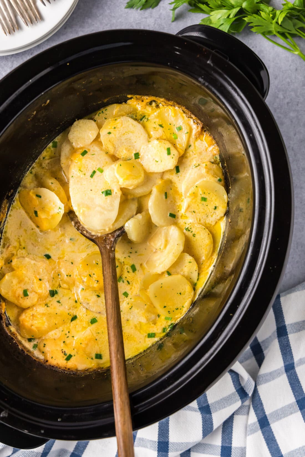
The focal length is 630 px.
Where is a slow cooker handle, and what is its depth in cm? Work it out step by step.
Position in the image: (231, 53)
Endpoints: (188, 26), (269, 81)
Size in the image = √((269 - 188)² + (81 - 26)²) = 98 px
Real size ≈ 8.5 cm
Distance from the camera = focal length · real size / size in the image = 630 · 8.5 / 98 = 54.6 cm
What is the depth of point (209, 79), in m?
0.526
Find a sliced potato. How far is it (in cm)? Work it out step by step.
Position in the image: (93, 191)
Endpoints: (85, 153), (100, 231)
Size in the image = √((100 - 85)² + (231 - 153)²) = 79 px
Real size ≈ 7.2 cm
Distance from the camera = focal length · real size / size in the image = 630 · 7.2 / 79 = 57.4 cm
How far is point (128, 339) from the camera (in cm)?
60.0
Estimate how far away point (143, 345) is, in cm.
60.3
